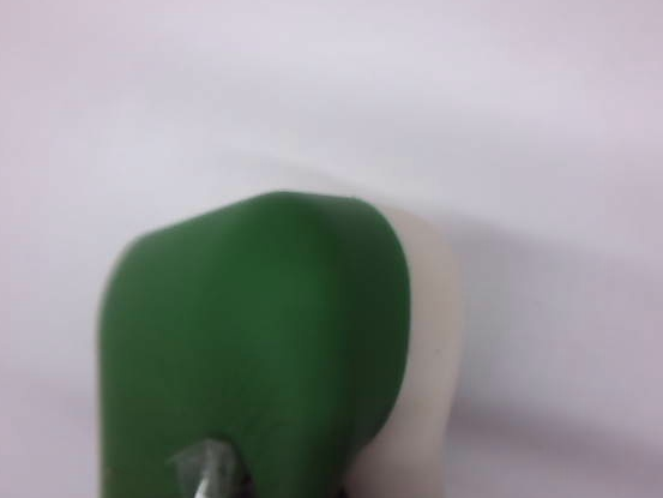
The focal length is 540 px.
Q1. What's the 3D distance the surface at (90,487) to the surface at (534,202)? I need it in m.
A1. 0.179 meters

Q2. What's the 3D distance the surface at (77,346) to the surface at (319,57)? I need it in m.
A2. 0.130 meters

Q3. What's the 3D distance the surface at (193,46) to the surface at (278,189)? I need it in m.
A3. 0.056 meters

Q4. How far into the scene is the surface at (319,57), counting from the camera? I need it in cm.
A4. 17.5 centimeters

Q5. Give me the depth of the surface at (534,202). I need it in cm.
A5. 16.2 centimeters

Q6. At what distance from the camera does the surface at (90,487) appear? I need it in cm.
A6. 19.5 centimeters

